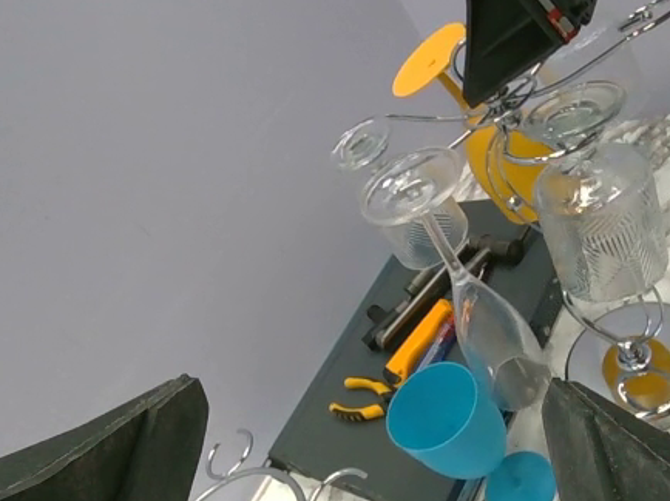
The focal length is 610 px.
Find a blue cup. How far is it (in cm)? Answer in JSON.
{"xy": [445, 420], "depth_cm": 53.8}
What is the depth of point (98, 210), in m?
0.647
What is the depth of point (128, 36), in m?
0.655
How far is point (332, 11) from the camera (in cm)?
84.5
